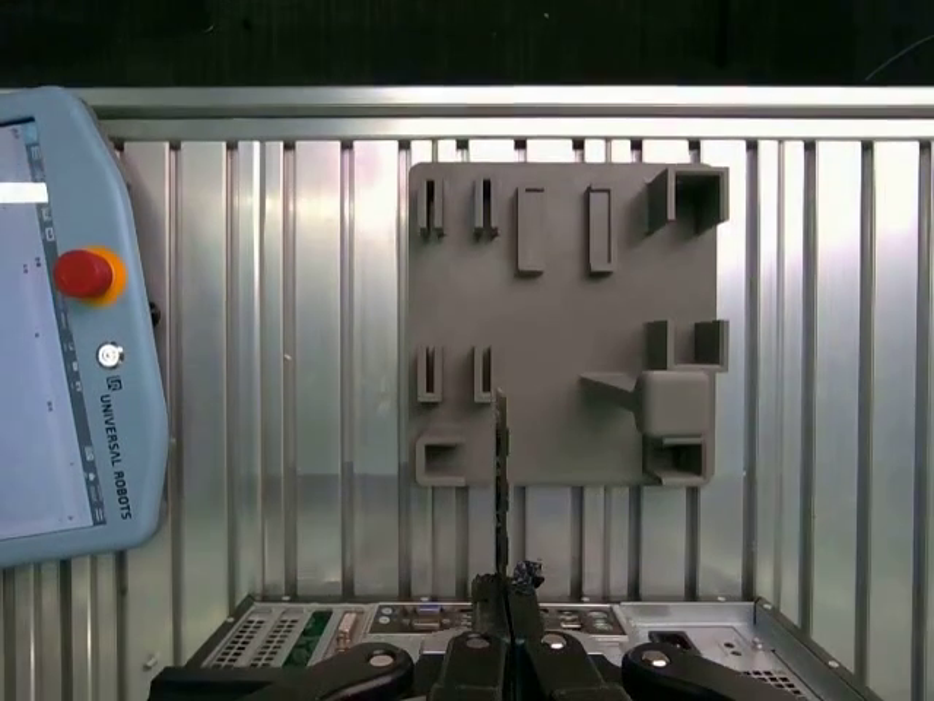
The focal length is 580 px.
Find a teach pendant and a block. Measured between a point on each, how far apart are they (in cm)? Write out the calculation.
Teach pendant: at (73, 322), depth ≈ 35.8 cm
Block: at (562, 247), depth ≈ 38.5 cm
Difference across the image ≈ 31.4 cm
Depth difference = 38.5 − 35.8 = 2.7 cm
Distance = √(difference across the image² + depth difference²) = √(31.4² + 2.7²) = 31.5 cm
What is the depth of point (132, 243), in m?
0.358
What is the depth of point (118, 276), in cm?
35.2
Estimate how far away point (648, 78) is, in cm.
118.3
